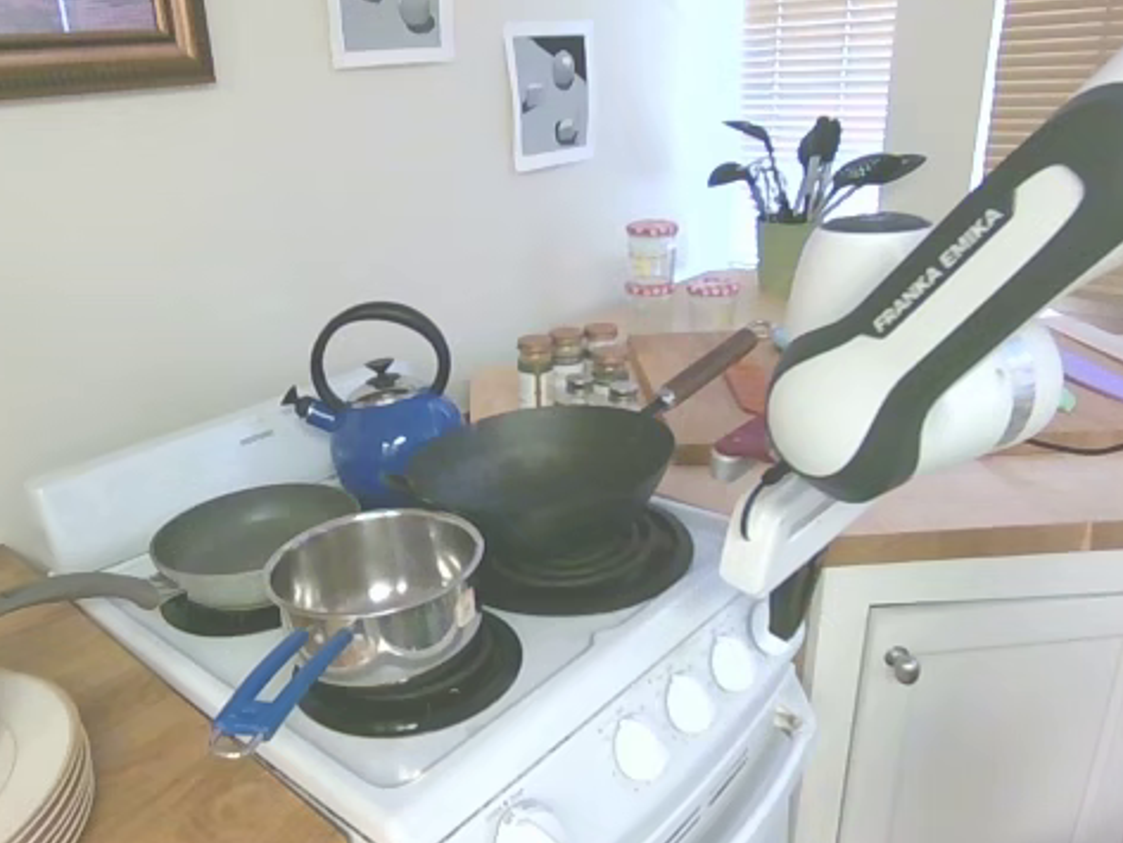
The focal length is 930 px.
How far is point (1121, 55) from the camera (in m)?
0.397
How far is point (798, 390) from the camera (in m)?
0.521
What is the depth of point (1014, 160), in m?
0.415
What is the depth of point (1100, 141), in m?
0.384
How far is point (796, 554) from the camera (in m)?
0.676
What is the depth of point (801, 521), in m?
0.666
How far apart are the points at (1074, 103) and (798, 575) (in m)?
0.407
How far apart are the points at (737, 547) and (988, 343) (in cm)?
25.1
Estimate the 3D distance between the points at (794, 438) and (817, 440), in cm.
1.6
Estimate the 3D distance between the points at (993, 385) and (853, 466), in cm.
9.4
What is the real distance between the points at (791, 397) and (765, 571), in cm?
16.9
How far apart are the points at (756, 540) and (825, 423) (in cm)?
15.4
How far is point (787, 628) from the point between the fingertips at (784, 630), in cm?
1.5
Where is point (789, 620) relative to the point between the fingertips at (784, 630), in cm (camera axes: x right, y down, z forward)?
-0.3, -1.2, -2.1
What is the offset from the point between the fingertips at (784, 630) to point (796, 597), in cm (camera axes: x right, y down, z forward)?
-0.5, -3.5, -4.1
